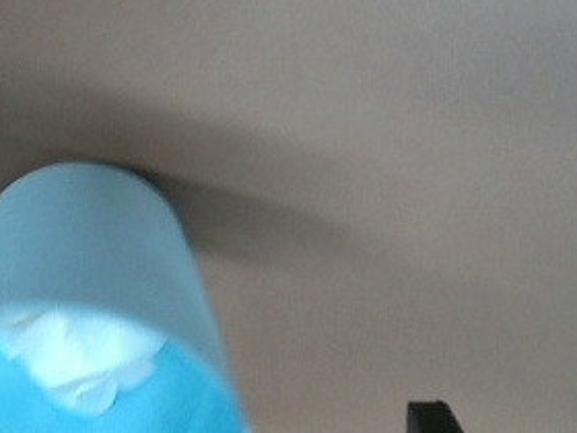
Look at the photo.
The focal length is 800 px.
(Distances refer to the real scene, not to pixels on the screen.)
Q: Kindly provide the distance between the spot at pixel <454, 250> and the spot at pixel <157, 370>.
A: I'd say 9 cm.
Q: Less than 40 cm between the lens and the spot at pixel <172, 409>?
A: yep
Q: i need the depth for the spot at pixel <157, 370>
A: Maybe 21 cm.
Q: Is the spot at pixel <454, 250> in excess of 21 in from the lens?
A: nope
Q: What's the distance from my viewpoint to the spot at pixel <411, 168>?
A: The depth is 22 cm.
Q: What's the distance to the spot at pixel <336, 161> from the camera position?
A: Roughly 22 cm.
